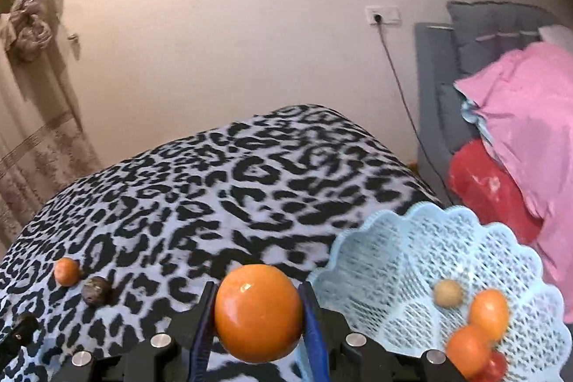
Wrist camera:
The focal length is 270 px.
Input: Would the left-right distance between the big orange at x=257, y=302 and the smaller orange at x=67, y=274 start shrinking if the big orange at x=257, y=302 rolled toward the right of the picture?
Output: no
Input: If the smaller orange at x=67, y=274 were pushed straight away from the big orange at x=257, y=302, which way would it move from the camera's view, right or left?
Output: left
